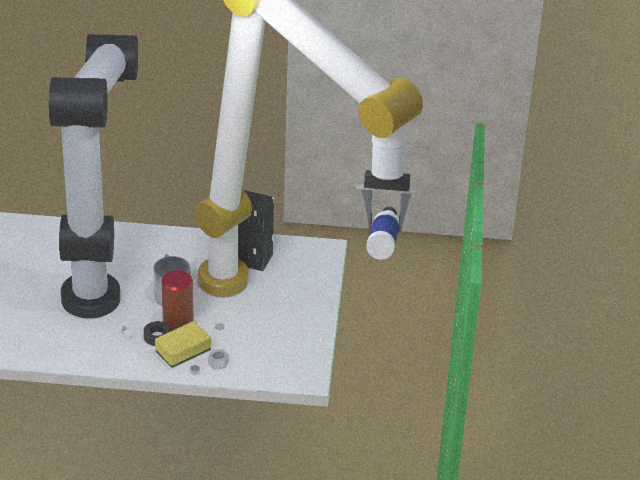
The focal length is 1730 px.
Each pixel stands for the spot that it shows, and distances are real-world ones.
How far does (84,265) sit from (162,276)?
20.3 centimetres

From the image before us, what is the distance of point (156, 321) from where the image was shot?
368.2 centimetres

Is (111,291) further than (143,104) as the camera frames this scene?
No

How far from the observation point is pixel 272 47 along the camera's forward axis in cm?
603.5

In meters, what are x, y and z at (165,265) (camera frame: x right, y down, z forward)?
(-0.337, 0.056, 3.765)

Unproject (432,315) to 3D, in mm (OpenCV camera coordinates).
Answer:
(323, 217, 4952)

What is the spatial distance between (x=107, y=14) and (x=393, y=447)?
2.324 metres

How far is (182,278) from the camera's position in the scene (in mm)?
3636

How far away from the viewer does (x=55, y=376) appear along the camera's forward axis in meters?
3.578

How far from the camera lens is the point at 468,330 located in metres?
3.388

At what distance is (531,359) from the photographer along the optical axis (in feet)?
15.816

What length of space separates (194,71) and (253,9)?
266.3cm

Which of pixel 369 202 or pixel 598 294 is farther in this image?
pixel 598 294

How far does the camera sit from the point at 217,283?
3.762 meters

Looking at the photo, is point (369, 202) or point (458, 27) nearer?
point (369, 202)

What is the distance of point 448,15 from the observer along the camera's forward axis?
4.760m

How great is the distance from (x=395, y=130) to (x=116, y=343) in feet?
2.702
